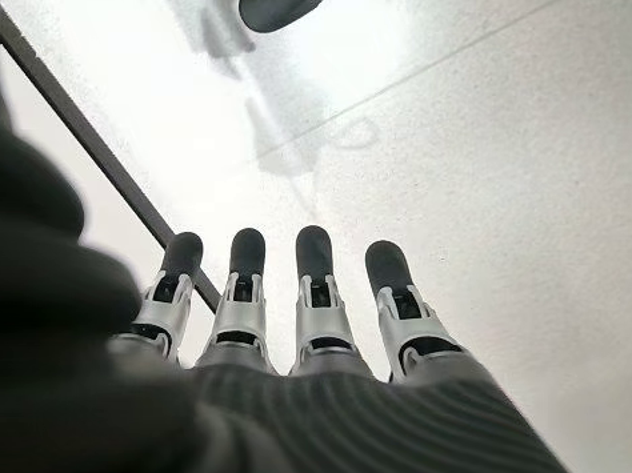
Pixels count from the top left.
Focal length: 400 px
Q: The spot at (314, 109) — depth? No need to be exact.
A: 0.57 meters.
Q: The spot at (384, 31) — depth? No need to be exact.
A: 0.53 meters.
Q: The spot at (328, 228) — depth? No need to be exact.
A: 0.66 meters.
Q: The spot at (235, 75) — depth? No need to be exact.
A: 0.54 meters.
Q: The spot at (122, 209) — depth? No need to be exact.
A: 0.51 meters.
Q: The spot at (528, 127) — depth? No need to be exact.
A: 0.60 meters.
